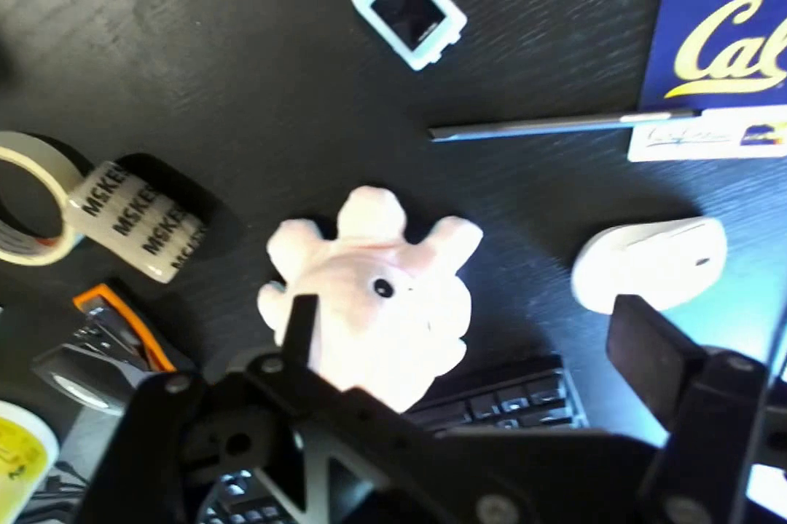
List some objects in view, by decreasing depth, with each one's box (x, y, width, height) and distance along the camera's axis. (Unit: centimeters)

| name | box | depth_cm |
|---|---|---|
| black keyboard | [202, 355, 385, 169] | 41.1 |
| black orange stapler | [32, 284, 163, 132] | 39.0 |
| white printed tape roll | [64, 162, 141, 121] | 35.3 |
| white computer mouse | [571, 217, 156, 97] | 34.7 |
| grey stylus pen | [428, 109, 272, 33] | 31.4 |
| pink plush toy | [258, 186, 224, 226] | 31.1 |

